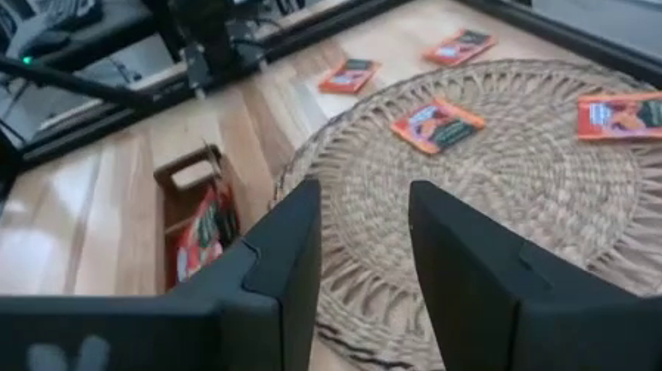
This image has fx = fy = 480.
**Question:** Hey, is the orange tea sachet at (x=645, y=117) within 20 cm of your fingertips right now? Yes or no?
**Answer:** No

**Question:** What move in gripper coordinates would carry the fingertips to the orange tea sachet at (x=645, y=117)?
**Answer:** 26.0 cm right, 8.6 cm down, 27.8 cm forward

